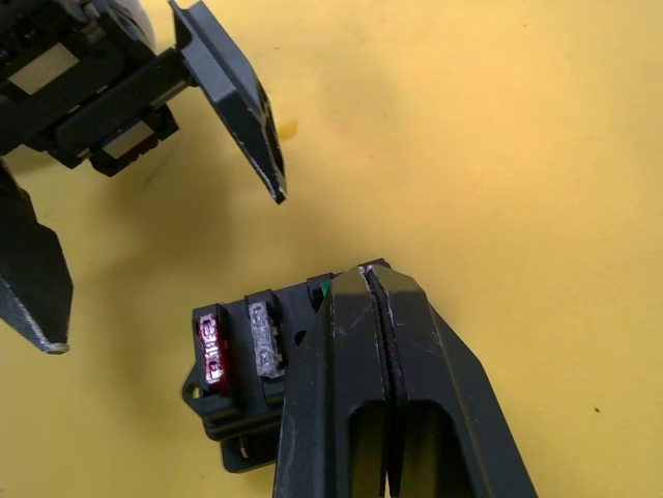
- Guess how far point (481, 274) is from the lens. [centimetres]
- 12.9cm
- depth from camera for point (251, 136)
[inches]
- 4.2in
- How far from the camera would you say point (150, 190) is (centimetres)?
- 16.9cm
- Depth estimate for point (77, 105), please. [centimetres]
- 12.6cm
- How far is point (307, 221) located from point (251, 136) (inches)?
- 2.0in
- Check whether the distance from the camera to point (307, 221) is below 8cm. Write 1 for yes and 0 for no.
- 0
